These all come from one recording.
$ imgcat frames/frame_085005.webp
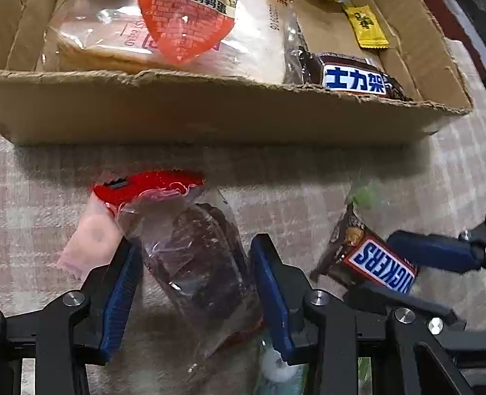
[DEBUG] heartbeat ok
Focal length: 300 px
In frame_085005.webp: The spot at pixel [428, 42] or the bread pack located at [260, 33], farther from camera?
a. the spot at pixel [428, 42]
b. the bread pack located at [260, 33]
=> a
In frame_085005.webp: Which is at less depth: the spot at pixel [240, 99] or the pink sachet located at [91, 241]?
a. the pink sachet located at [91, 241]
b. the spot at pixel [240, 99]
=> b
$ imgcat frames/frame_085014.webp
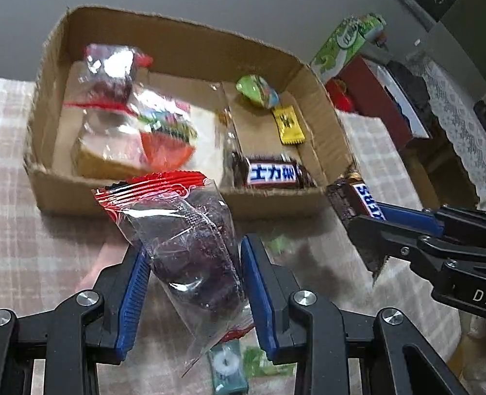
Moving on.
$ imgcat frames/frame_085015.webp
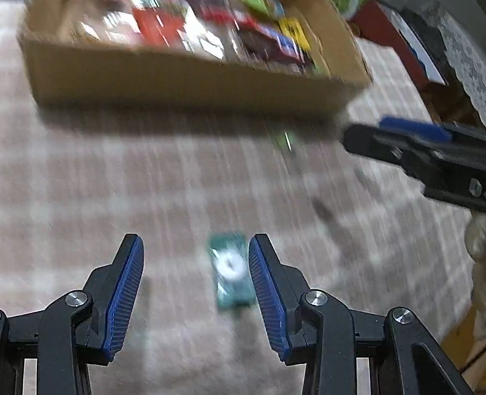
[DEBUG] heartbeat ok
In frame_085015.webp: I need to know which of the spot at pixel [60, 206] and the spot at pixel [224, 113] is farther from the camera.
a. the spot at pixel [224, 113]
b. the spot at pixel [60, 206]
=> a
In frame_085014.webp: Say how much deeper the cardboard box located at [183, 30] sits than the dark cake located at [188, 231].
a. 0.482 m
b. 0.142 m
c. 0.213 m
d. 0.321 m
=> b
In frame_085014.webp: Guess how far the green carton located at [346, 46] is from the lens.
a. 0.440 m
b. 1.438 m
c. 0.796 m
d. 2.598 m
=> c
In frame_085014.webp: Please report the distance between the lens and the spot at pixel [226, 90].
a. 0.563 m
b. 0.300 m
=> b
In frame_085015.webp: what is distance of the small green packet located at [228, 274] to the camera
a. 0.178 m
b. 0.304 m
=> a
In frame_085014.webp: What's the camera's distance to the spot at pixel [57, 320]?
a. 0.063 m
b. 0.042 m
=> a
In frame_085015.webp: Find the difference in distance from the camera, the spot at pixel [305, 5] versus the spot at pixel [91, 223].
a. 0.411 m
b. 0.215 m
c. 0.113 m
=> c
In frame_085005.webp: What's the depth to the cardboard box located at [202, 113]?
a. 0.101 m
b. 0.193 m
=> a
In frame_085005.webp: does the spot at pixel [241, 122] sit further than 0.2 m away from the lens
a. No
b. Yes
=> a
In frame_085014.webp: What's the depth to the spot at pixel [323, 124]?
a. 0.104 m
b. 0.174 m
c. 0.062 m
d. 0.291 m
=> d
